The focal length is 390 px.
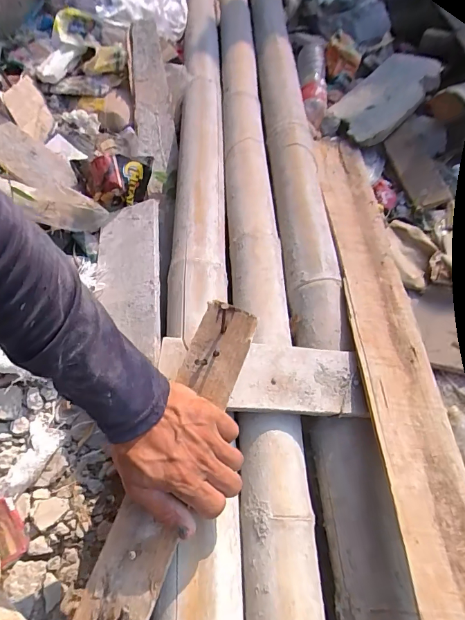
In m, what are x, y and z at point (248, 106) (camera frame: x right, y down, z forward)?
(0.029, -0.380, 0.734)

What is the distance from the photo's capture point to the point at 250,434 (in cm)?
44.7

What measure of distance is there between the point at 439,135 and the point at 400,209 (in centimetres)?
23.5

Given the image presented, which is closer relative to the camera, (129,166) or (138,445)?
(138,445)

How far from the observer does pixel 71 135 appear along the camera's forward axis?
0.765 meters

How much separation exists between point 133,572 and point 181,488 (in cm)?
9.6

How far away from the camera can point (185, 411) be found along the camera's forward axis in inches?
14.54

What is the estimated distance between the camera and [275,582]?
372 millimetres

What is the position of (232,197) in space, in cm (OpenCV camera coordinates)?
(-0.1, -18.7, 65.3)

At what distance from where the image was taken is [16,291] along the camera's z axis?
26.5cm

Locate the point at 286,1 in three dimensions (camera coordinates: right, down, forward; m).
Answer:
(0.141, -0.810, 1.034)

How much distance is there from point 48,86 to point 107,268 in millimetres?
532

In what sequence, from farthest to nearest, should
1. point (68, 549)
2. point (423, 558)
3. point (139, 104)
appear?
point (139, 104) → point (68, 549) → point (423, 558)

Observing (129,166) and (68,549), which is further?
(129,166)

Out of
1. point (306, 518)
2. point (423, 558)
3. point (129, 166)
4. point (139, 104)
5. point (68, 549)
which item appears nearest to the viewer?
point (423, 558)

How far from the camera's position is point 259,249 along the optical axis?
1.911 ft

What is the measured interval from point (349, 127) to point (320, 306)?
557 mm

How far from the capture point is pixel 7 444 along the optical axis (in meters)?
0.510

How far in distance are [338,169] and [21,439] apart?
28.19 inches

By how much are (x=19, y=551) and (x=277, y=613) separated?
302mm

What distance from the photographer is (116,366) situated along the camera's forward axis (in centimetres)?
33.1

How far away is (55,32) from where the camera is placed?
0.877 metres

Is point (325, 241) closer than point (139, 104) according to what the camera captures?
Yes
